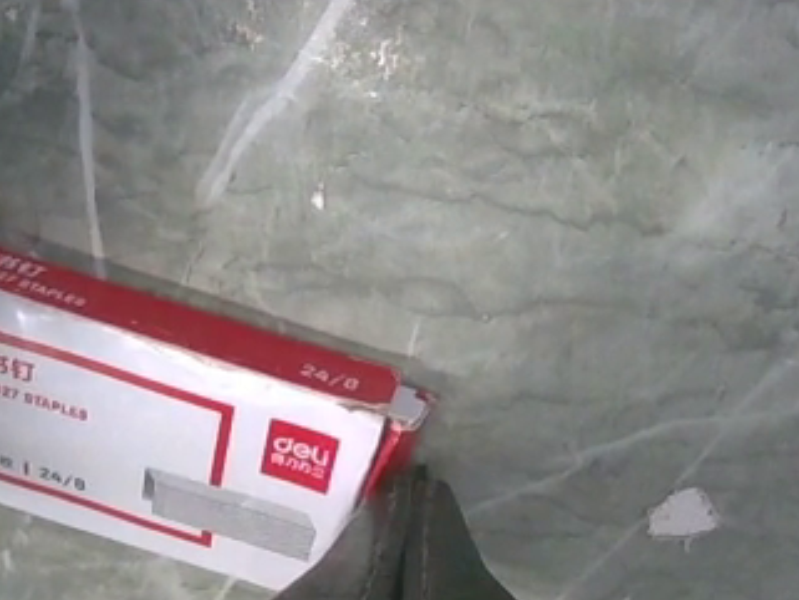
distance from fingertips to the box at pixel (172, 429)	3.7 centimeters.
